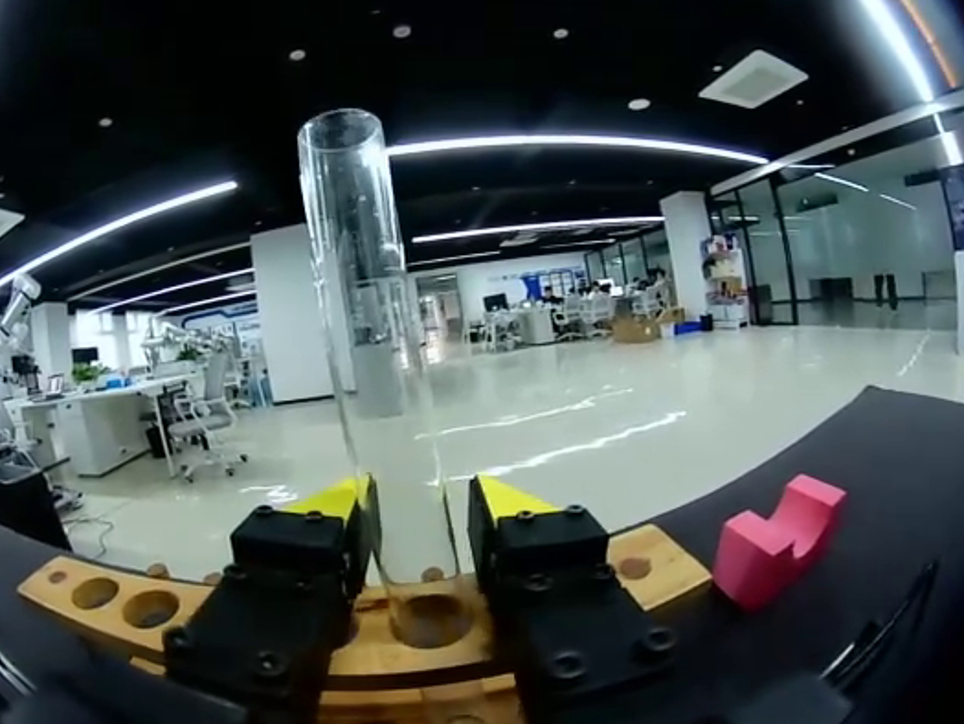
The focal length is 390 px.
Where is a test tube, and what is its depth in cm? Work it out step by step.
Pixel: (358, 258)
Opposite edges: (335, 387), (427, 371)
Apparent size = √((427 − 335)² + (387 − 371)²) = 93 px
Actual size ≈ 2.4 cm
Distance = focal length × actual size / apparent size = 390 × 2.4 / 93 = 10.1 cm
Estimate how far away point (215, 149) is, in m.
2.71
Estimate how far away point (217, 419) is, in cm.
259.6
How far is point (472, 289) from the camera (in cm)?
533.2
